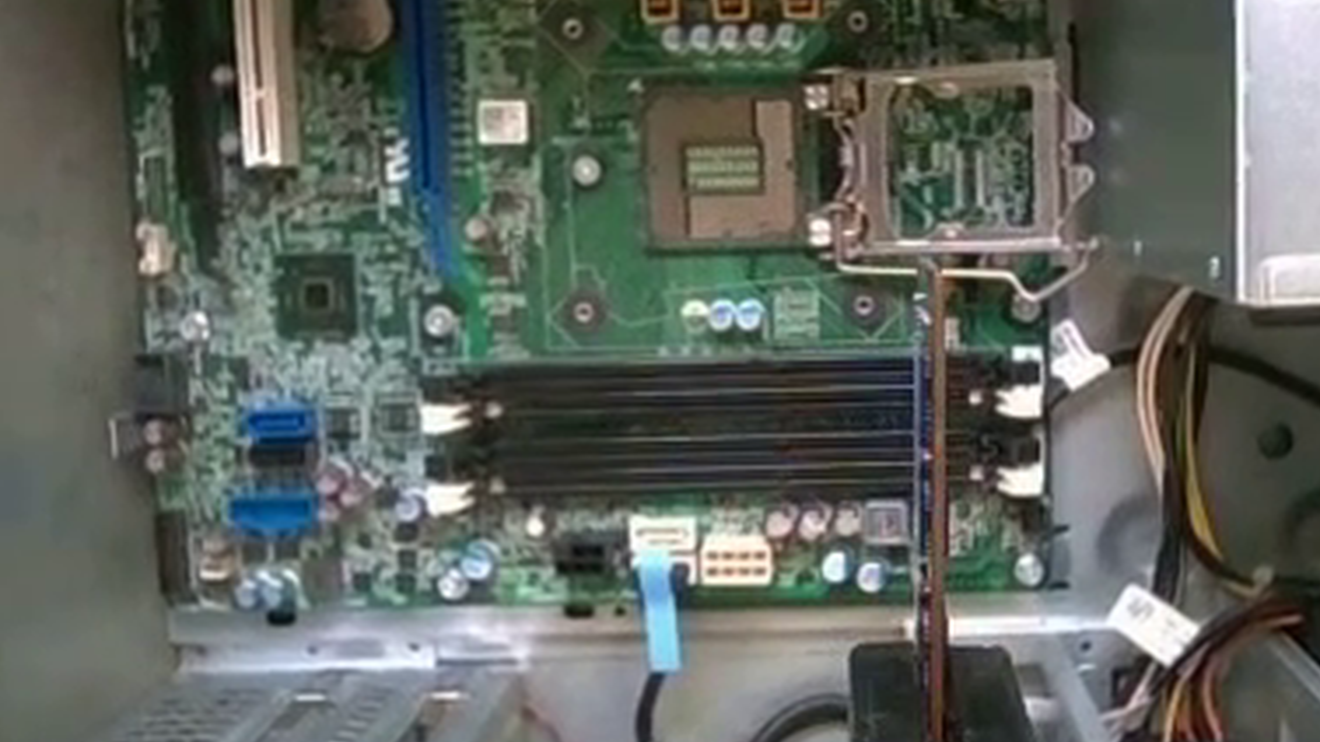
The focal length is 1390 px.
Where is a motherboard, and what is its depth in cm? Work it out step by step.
Pixel: (575, 89)
Edge pixels: (137, 155), (1061, 140)
Size in pixels = √((1061 - 137)² + (155 - 140)²) = 924 px
Real size ≈ 24.5 cm
Depth = focal length · real size / size in pixels = 1390 · 24.5 / 924 = 36.9 cm
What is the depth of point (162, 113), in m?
0.368
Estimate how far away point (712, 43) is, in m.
0.365
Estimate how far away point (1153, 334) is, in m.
0.366
